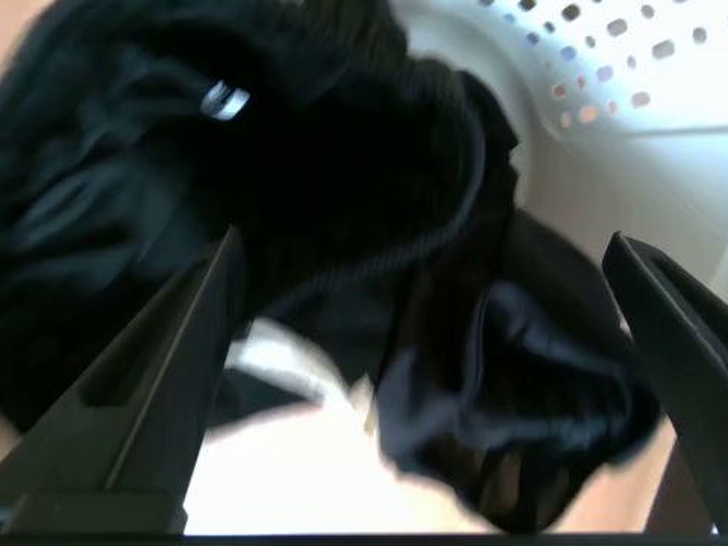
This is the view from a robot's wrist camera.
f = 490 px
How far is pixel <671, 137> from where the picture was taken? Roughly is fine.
15 inches
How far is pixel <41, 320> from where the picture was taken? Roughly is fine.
9 inches
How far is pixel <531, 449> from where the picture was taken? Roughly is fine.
11 inches
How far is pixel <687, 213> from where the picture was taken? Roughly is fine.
14 inches
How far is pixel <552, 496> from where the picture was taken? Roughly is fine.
11 inches
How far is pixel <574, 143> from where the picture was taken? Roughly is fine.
20 inches
